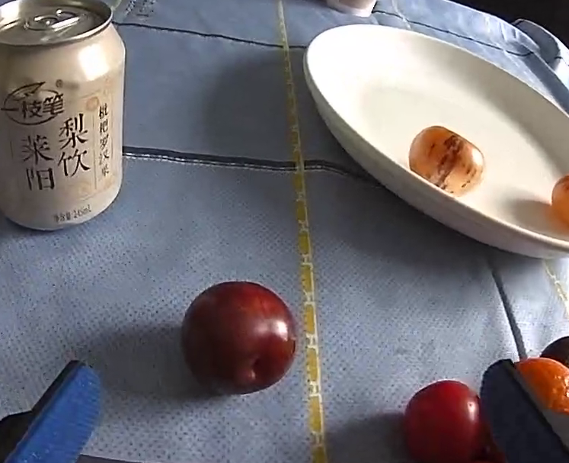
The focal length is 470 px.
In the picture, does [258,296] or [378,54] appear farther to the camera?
[378,54]

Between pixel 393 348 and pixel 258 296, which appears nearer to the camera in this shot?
pixel 258 296

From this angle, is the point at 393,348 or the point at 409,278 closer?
the point at 393,348

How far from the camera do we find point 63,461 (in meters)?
0.08

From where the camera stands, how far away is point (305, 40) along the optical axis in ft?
1.30

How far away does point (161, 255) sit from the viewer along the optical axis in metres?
0.20

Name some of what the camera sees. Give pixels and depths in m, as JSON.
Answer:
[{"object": "dark red plum", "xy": [240, 336], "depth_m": 0.145}, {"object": "drink can", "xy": [47, 115], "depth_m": 0.149}, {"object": "plate", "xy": [373, 54], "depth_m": 0.359}]

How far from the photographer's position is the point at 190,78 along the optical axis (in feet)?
1.00

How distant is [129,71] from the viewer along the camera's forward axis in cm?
29.7

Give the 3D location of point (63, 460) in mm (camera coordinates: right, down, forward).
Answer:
(-48, 49, 84)

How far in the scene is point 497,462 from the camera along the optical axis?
14.2 cm

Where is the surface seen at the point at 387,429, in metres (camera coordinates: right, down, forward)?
(0.039, 0.076, 0.166)

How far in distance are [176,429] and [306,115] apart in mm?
214

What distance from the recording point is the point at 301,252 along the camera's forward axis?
21.8cm

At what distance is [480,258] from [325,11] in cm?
35.0

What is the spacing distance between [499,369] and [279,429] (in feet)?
0.29

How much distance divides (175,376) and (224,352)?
32 mm

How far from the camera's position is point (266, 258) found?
0.21 meters
